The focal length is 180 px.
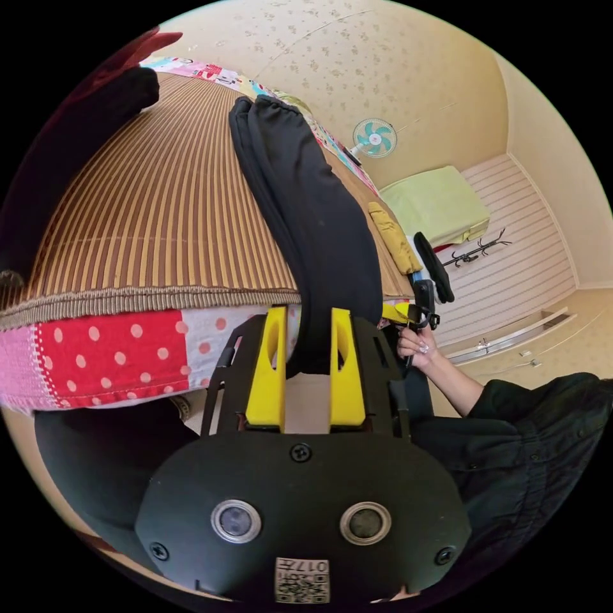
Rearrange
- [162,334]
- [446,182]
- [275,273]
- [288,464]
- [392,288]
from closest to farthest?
[288,464], [162,334], [275,273], [392,288], [446,182]

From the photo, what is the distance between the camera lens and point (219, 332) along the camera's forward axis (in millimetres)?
115

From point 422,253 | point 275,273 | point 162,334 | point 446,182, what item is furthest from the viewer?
point 446,182

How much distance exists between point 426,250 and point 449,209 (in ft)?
4.69

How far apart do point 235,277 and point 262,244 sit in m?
0.05

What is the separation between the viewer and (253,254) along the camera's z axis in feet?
0.48

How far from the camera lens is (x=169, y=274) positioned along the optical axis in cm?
9.0

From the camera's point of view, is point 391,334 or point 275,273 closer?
point 275,273

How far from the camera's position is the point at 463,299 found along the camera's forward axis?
66.91 inches

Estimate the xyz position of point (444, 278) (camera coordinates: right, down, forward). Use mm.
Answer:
(594, -153, 656)

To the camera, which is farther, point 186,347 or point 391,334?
point 391,334

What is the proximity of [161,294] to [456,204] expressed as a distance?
2362mm

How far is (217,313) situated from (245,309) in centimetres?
2.2

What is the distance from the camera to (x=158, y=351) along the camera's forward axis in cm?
8.4

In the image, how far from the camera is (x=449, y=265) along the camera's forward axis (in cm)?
174.2

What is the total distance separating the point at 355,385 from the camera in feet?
0.24

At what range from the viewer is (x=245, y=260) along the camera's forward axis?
0.14 metres

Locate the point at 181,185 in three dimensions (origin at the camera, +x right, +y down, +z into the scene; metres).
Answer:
(-0.112, -0.111, 0.108)

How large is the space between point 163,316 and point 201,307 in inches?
0.99

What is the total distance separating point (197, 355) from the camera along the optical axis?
0.10 m

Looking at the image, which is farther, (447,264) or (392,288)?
(447,264)

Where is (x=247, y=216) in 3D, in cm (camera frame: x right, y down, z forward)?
(-6.1, -9.4, 15.5)

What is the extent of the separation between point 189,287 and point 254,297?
4.8 centimetres
